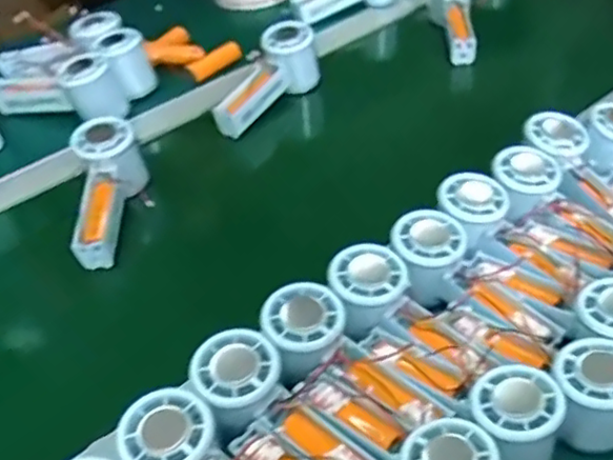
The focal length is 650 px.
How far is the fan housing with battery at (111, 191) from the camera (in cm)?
59.9
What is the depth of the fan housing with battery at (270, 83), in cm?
71.6
